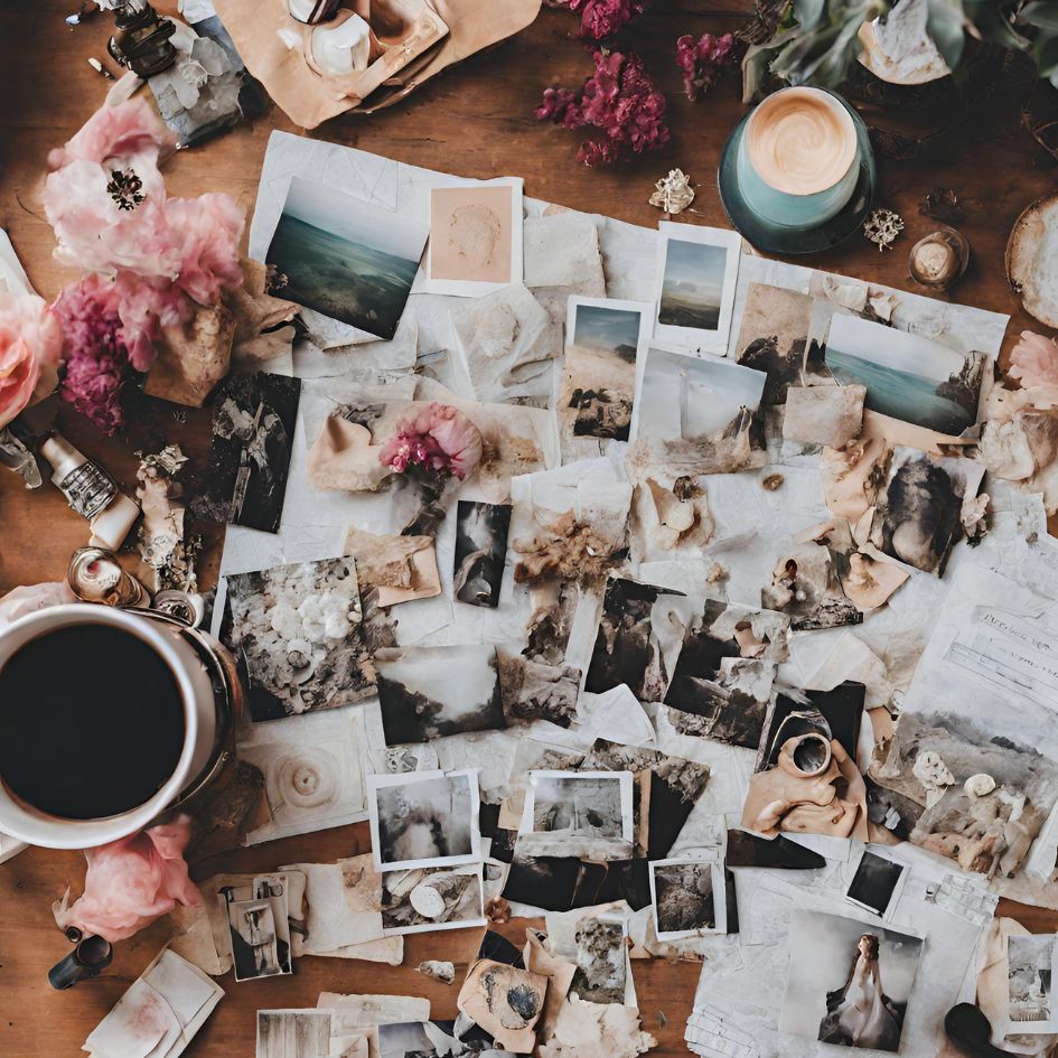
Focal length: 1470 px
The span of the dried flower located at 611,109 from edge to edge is 9cm.
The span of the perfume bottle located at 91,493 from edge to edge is 3cm.
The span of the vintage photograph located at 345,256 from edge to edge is 10cm.
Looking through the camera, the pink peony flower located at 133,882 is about 97cm away.
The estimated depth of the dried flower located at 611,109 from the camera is 101cm.
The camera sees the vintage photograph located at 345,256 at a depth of 103cm.
